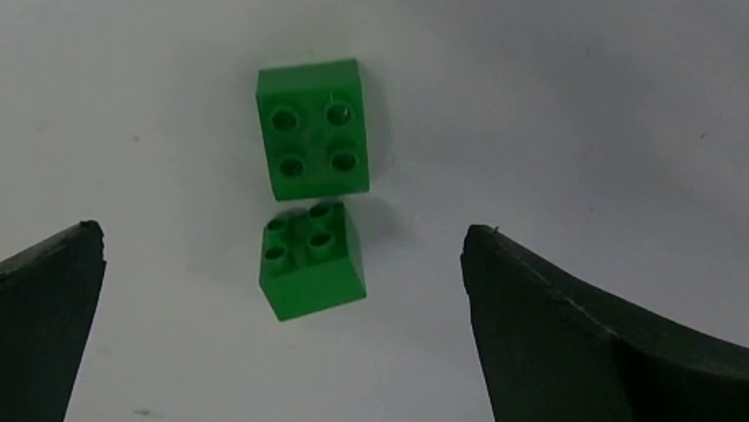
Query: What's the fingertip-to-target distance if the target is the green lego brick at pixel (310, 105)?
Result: roughly 5.5 cm
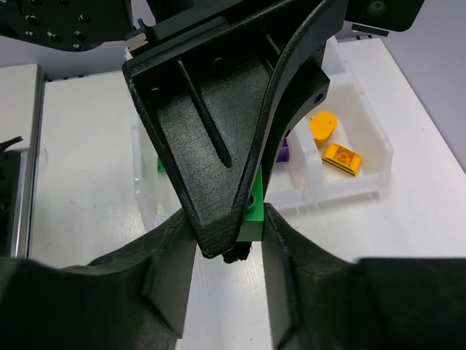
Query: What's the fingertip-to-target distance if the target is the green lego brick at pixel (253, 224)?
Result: roughly 2.5 cm
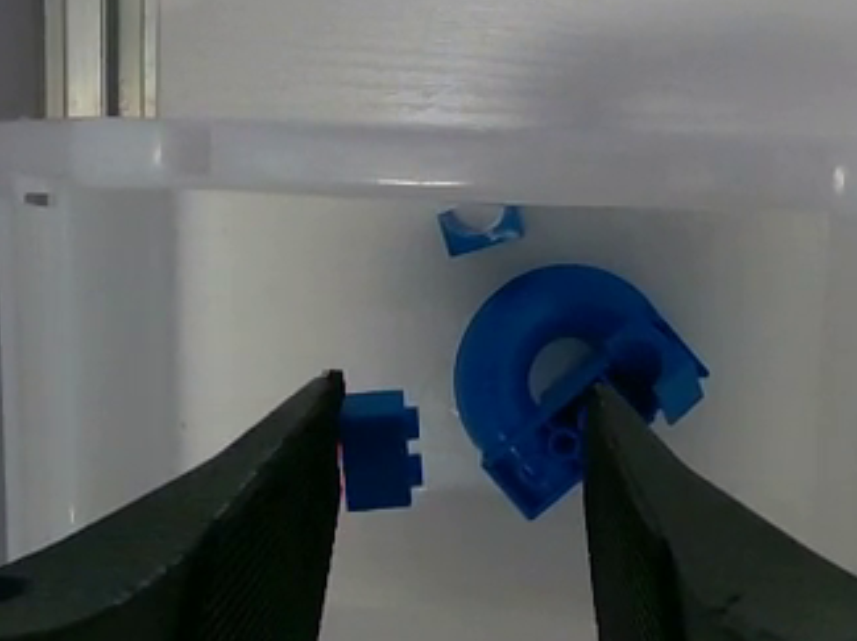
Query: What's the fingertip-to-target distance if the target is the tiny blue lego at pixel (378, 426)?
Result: roughly 1.3 cm
